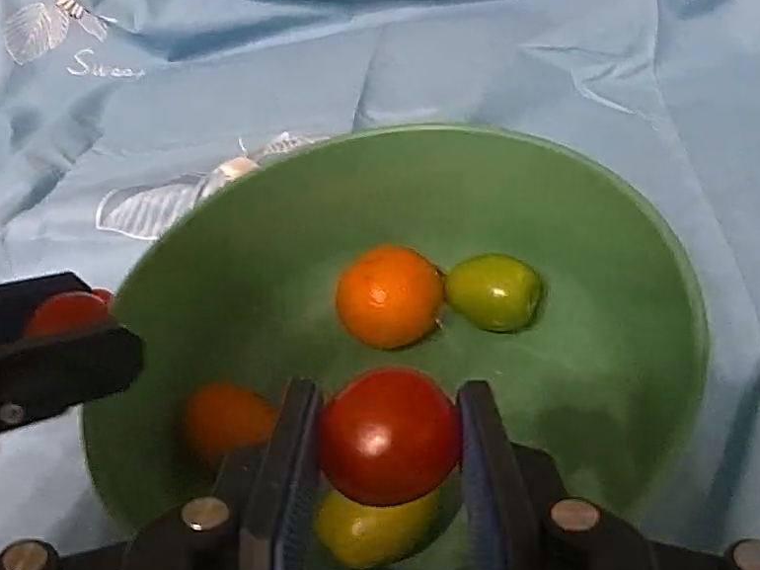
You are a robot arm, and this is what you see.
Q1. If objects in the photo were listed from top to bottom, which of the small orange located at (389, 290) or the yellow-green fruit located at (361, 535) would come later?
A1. The yellow-green fruit

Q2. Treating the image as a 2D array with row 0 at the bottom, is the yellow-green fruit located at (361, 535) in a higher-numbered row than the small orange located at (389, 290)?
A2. No

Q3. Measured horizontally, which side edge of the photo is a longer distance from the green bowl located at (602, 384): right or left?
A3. Left

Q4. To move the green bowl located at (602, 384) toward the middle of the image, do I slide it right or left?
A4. Left

